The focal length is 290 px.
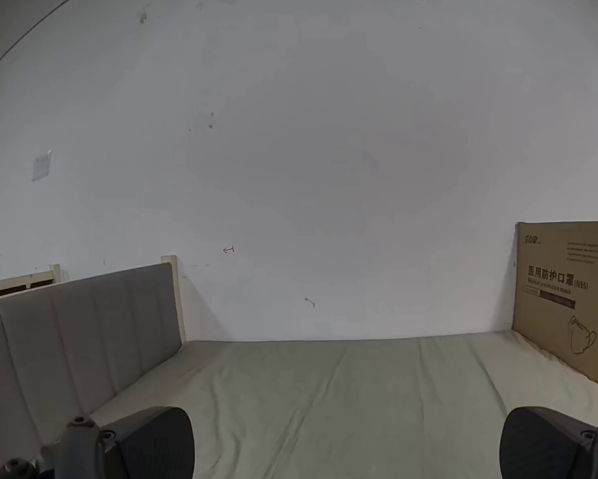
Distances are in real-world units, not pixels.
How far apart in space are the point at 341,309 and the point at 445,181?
685mm

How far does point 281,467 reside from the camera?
418mm

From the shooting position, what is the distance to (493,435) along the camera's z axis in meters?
0.40

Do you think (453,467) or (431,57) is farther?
(431,57)

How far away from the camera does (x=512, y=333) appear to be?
954mm

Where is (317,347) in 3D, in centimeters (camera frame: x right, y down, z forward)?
(6.4, 41.0, 103.4)

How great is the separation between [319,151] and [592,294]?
3.650ft

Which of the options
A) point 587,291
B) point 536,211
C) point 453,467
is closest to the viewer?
point 453,467

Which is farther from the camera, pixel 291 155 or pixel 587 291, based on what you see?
pixel 291 155

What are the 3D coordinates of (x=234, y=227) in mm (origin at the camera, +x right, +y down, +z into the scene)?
(-268, -53, 1172)

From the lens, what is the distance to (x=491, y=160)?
1026 mm

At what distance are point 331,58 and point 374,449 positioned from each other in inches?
54.69

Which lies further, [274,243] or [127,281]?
[274,243]

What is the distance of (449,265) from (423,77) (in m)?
0.83

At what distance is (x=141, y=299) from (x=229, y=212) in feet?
1.59

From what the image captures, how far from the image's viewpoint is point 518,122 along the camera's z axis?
99.6 centimetres

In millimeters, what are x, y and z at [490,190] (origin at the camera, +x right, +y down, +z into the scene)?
(803, -236, 1030)

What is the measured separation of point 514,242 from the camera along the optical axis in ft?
3.33

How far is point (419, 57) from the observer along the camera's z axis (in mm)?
1062

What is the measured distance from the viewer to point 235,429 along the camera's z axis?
0.54m

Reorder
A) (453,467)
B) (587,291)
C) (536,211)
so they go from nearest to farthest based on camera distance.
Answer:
(453,467)
(587,291)
(536,211)

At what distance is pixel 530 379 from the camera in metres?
0.57

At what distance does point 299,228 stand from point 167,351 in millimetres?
721
